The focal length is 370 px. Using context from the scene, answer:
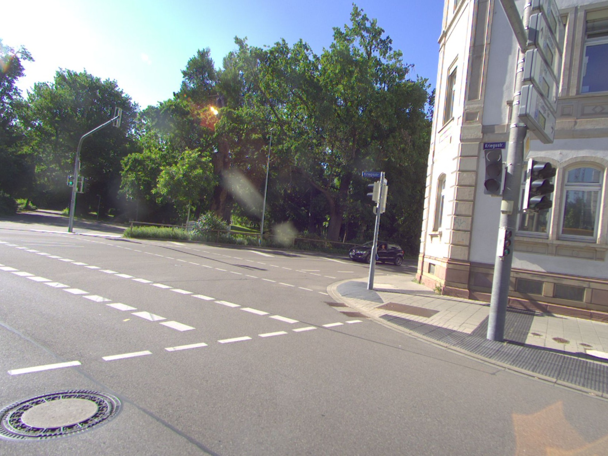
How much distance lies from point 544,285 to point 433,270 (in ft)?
13.2

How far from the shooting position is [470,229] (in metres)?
10.6

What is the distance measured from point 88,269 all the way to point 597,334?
11.6 meters

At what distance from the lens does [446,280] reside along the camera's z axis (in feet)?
35.7

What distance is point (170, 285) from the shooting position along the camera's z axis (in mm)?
8702

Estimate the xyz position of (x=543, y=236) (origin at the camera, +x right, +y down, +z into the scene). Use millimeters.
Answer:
(6479, 209, 9715)

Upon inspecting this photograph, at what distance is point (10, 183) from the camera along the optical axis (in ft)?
129

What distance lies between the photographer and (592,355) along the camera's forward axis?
5.92 metres

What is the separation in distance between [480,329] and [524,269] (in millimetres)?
3684

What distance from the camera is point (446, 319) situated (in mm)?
7819

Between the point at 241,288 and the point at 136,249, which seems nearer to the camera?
the point at 241,288

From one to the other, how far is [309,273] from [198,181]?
14378 millimetres

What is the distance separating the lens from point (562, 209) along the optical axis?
31.3 feet

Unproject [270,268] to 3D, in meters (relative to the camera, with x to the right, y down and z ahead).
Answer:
(-1.31, 1.55, 14.88)

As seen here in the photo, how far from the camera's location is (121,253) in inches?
551

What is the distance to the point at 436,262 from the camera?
486 inches

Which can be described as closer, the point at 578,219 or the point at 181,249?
the point at 578,219

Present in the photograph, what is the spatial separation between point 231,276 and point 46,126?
53.8m

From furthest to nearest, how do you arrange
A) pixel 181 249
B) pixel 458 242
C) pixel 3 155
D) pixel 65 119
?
pixel 65 119 > pixel 3 155 > pixel 181 249 > pixel 458 242

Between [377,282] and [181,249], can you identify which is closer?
[377,282]

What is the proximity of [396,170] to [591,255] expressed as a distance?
21285mm

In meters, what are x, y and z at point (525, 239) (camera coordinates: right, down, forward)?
(5.97, 0.29, 9.73)

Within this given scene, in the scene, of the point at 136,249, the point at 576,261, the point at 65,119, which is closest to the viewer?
the point at 576,261
